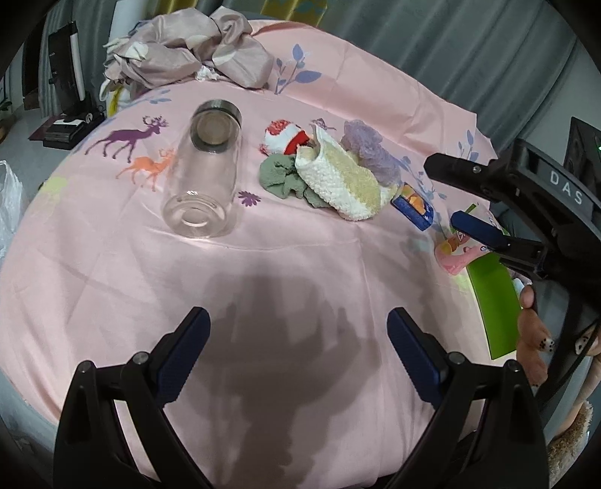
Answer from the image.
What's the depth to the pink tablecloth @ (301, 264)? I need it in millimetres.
The pink tablecloth @ (301, 264) sits about 210 mm away.
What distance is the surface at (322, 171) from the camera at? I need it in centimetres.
21.7 cm or so.
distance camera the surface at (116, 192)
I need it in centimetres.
Somewhere near 16.8 cm.
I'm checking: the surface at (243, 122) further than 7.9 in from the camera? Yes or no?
Yes.
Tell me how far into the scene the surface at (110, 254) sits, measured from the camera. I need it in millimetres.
That's 138 mm.
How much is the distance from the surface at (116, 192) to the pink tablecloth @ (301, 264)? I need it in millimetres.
My estimate is 199 mm.
